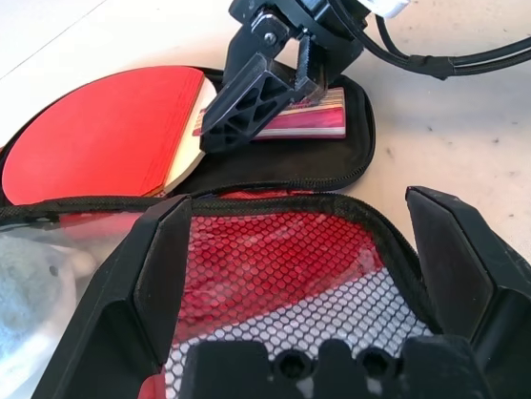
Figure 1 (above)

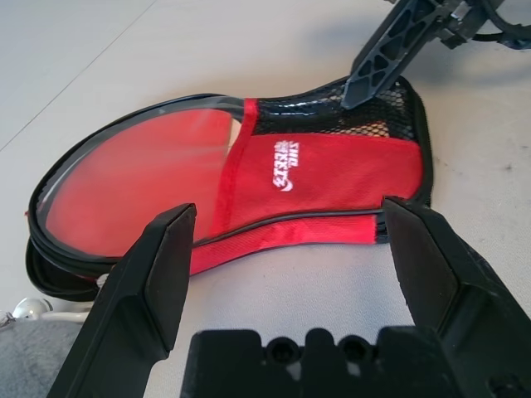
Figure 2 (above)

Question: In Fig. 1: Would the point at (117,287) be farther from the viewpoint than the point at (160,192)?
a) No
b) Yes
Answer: a

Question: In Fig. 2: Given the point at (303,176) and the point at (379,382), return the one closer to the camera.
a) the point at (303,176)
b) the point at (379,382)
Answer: b

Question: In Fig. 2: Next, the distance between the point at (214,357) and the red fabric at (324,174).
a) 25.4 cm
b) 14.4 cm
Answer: b

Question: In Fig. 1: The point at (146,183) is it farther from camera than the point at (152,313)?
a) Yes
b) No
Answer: a

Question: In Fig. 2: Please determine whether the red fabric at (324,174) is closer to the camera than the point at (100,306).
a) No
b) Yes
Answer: a

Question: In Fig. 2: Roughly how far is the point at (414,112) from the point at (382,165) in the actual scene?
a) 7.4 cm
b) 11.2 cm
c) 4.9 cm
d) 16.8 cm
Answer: c

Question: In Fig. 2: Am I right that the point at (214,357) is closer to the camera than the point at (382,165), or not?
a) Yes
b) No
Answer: a

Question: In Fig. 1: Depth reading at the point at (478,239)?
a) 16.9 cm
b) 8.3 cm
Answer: b

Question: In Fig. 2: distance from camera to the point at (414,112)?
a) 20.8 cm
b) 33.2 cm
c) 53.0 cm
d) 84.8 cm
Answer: a

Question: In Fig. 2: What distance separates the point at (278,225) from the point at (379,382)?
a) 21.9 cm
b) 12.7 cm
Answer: b

